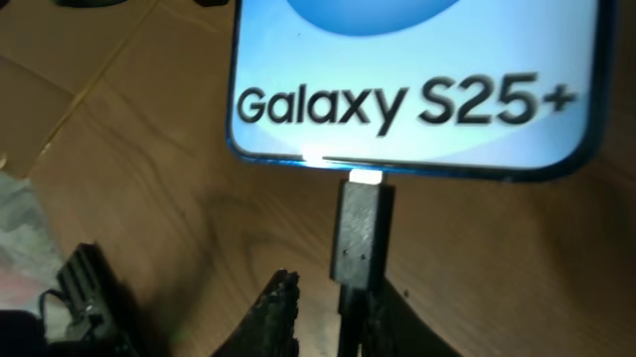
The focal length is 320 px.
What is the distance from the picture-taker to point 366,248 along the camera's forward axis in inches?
2.90

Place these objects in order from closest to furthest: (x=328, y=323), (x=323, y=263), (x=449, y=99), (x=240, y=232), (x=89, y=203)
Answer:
1. (x=449, y=99)
2. (x=328, y=323)
3. (x=323, y=263)
4. (x=240, y=232)
5. (x=89, y=203)

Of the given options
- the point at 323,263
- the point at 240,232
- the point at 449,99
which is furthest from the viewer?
the point at 240,232

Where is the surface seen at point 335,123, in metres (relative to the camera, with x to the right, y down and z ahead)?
(0.004, -0.011, 0.066)

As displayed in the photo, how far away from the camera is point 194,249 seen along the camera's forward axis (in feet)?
1.28

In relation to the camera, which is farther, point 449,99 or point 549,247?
point 549,247

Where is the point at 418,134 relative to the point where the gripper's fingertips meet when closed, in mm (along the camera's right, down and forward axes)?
(19, -43, -36)

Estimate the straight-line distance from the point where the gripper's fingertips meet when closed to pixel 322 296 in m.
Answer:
0.22

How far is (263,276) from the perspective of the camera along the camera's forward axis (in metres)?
0.34

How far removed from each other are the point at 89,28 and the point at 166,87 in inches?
10.92

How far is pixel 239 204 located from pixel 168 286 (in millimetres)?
133

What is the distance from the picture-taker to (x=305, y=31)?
0.07 meters

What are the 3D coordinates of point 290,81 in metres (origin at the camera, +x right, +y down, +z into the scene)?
(-0.005, -0.021, 0.071)

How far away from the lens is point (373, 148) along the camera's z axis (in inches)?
2.47

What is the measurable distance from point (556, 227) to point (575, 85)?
24.0cm

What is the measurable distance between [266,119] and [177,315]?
1.211 ft

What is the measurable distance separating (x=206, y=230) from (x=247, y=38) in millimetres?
352

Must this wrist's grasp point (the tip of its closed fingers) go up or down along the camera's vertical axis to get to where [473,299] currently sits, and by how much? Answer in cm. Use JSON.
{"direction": "down", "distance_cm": 5.9}

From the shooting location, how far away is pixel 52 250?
0.79 meters

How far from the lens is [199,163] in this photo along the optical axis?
44.4 centimetres

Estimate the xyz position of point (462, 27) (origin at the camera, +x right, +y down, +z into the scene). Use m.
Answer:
(0.026, -0.027, 0.057)

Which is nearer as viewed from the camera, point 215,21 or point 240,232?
point 240,232

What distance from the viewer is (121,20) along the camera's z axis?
68.5cm

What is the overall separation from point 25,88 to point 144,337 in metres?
0.59

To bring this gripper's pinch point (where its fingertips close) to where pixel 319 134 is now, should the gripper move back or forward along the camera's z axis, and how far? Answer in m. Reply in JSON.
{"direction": "back", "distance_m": 0.027}

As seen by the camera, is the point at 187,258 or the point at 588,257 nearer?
the point at 588,257

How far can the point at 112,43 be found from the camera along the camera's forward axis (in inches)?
27.42
